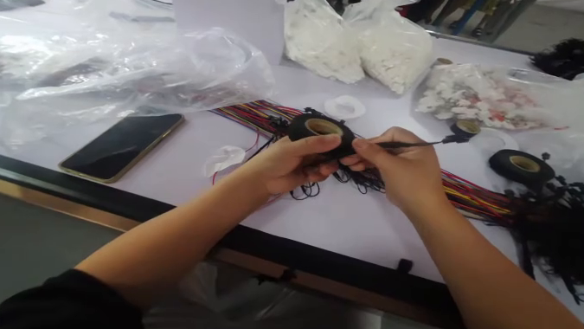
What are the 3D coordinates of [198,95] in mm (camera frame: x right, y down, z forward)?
(-151, -147, 421)

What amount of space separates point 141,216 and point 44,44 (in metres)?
0.405

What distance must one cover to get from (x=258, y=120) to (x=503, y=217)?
1.250 feet

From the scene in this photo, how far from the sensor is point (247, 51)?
451 mm

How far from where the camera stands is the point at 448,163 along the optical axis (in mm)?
462

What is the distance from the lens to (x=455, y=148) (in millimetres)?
485

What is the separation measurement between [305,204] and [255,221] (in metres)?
0.067

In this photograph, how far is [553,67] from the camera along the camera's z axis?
26.81 inches

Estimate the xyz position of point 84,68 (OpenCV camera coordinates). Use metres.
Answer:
(-0.331, -0.201, 0.406)

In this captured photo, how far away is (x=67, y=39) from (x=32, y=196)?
13.50 inches

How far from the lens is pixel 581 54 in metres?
0.683

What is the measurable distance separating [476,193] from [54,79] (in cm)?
64.7

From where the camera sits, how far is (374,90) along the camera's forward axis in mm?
542

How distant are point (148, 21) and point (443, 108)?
636mm

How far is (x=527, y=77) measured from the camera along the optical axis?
0.461 metres

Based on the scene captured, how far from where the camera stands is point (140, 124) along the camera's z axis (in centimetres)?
39.6

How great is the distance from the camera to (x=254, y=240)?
0.322 m

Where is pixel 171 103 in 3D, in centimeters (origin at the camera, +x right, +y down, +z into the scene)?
(-19.2, -12.8, 41.7)
